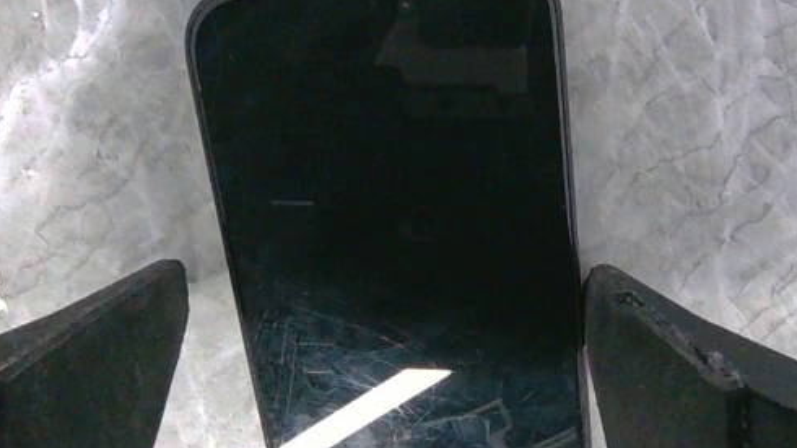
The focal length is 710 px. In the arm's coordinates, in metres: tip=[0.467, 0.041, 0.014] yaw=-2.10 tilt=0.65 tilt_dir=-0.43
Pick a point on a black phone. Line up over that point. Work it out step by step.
Black phone: at (376, 127)
Spot straight below the gripper: (384, 277)
Offset right in the picture ≈ -0.001 m
Offset up in the picture ≈ 0.032 m
Picture right, in the arm's axes = (cos(yaw), sin(yaw)) = (cos(-2.10), sin(-2.10)) = (-0.505, -0.863)
Picture up, in the arm's axes = (-sin(yaw), cos(yaw)) = (0.863, -0.505)
Move = offset right * picture right + offset up * picture up = -0.001 * (-0.505, -0.863) + 0.032 * (0.863, -0.505) = (0.028, -0.015) m
Target = tip + move = (0.467, 0.041) + (0.028, -0.015) = (0.495, 0.026) m
Distance to move = sqrt(0.028^2 + (-0.015)^2) = 0.032 m
Lined up already (within 0.02 m)? 0.032 >= 0.02, so no
